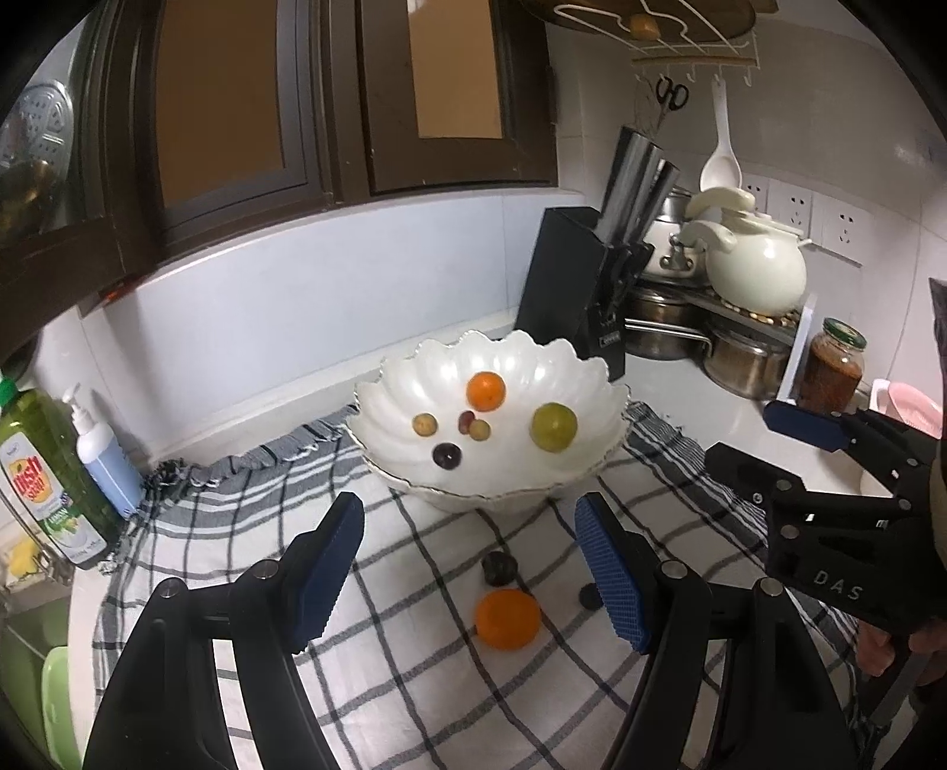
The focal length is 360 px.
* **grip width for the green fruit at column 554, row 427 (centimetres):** 4.7
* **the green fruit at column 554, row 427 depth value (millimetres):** 350
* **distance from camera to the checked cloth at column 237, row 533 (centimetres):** 30.4
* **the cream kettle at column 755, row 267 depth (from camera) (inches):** 12.7
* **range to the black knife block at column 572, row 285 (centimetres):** 41.2
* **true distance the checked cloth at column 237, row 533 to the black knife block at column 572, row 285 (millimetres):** 470
